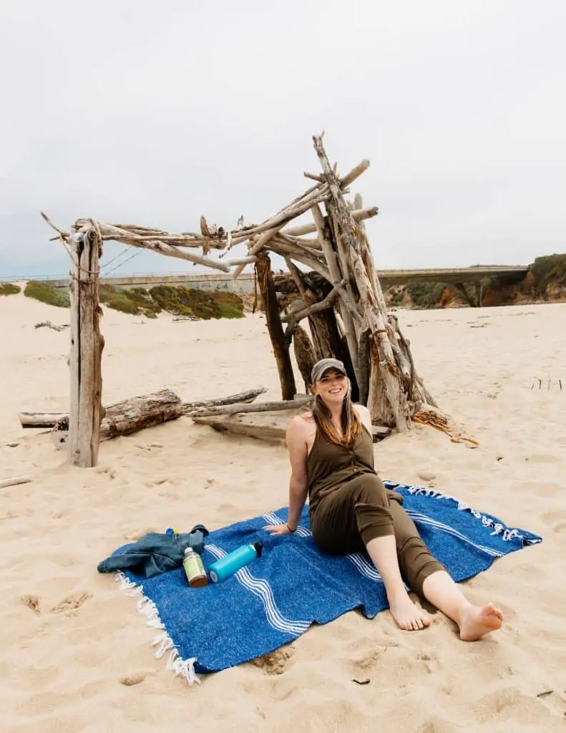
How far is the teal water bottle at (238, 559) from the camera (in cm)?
310.4
